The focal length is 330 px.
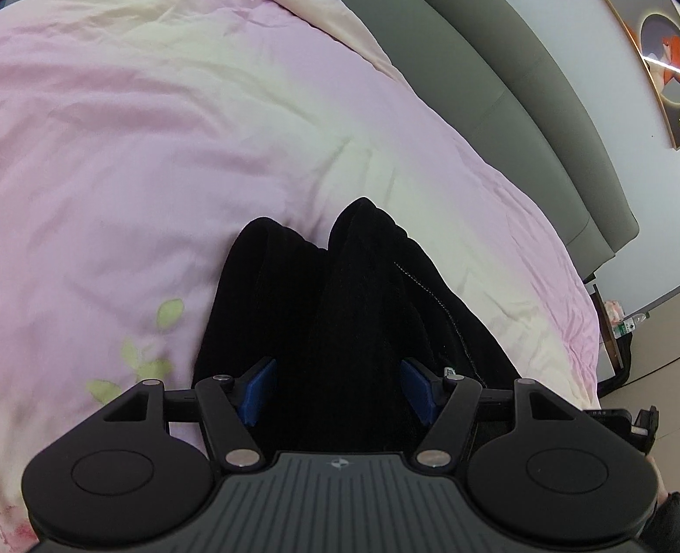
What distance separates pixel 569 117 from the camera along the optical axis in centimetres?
87.1

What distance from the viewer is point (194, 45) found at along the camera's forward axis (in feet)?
0.92

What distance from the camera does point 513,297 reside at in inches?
21.95

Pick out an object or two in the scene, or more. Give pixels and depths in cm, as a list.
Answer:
- pink bed cover (163, 148): 20.3 cm
- grey-green padded headboard (533, 104): 87.1 cm
- small bedside stand (609, 335): 116.7 cm

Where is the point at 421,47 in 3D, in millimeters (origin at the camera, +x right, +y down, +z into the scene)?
(255, -719, 805)

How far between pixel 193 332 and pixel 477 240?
512mm

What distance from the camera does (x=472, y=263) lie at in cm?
48.7

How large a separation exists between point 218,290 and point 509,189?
2.747 ft

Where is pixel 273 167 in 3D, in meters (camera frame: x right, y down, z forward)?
(-0.058, -0.096, 0.269)

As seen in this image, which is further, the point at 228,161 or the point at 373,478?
the point at 228,161

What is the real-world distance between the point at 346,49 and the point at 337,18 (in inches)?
3.79

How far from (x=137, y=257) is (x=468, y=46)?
43.75 inches

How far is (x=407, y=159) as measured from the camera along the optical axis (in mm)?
486

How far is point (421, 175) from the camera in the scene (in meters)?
0.50

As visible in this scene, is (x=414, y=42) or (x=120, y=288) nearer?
(x=120, y=288)

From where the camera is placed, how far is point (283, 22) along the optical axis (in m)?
0.48

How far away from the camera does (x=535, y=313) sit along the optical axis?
62.0 centimetres

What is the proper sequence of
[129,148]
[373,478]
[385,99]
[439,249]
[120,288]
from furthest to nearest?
[385,99]
[439,249]
[129,148]
[120,288]
[373,478]
